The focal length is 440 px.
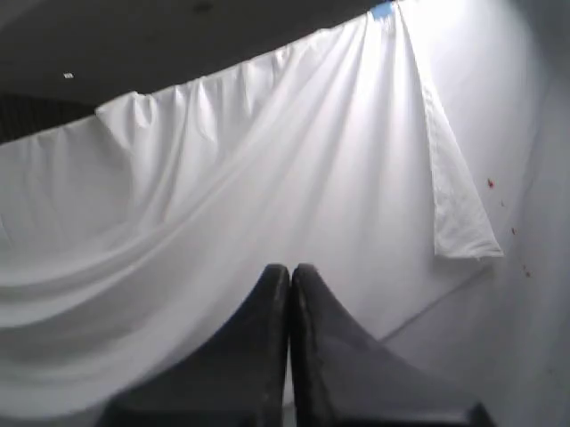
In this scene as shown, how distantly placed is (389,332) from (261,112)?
0.70 m

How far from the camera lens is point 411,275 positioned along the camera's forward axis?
1158 mm

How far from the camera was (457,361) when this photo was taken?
3.769ft

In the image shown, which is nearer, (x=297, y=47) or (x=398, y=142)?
(x=398, y=142)

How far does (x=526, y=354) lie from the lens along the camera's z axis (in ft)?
3.61

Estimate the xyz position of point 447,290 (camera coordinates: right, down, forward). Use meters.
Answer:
(0.420, 0.246, 1.139)

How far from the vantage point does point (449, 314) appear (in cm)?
114.6

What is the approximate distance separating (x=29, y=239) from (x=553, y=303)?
161.5 cm

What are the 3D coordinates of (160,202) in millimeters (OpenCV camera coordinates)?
(-386, 22, 1371)

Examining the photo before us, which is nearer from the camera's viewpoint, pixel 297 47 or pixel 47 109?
pixel 297 47

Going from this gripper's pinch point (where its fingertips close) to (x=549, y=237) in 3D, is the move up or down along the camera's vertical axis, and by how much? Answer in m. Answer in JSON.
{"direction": "down", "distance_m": 0.070}

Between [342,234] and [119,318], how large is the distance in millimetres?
785

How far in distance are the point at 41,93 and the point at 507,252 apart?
4.43 meters

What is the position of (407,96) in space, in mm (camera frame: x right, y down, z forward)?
(315, -254, 1129)

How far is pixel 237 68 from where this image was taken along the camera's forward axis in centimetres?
129.3

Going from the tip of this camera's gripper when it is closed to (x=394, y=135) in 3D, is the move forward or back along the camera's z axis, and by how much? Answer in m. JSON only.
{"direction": "forward", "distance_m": 1.024}

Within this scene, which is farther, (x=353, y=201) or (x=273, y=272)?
(x=353, y=201)

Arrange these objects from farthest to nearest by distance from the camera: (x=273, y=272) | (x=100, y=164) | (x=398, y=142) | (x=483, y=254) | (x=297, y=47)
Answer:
(x=100, y=164)
(x=297, y=47)
(x=398, y=142)
(x=483, y=254)
(x=273, y=272)

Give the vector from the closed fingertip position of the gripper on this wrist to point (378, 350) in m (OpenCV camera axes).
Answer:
(0.014, -0.008, -0.048)

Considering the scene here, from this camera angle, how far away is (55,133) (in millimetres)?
1501

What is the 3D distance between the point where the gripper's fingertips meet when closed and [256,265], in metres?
1.18

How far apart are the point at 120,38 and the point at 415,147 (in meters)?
3.14

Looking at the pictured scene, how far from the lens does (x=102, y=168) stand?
1.45 meters

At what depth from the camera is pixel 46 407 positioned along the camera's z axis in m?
1.55

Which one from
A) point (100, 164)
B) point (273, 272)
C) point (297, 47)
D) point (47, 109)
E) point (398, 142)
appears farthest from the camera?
point (47, 109)

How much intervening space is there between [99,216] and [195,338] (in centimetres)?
51.4

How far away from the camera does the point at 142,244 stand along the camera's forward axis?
1.38 m
